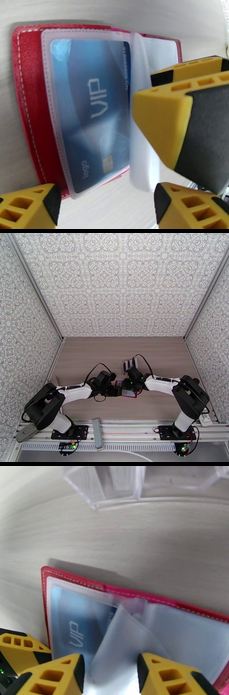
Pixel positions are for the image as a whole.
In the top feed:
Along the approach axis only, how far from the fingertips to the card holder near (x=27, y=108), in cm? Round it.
1 cm

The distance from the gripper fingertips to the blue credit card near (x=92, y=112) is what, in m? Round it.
0.05 m

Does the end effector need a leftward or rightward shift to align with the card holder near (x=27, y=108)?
left

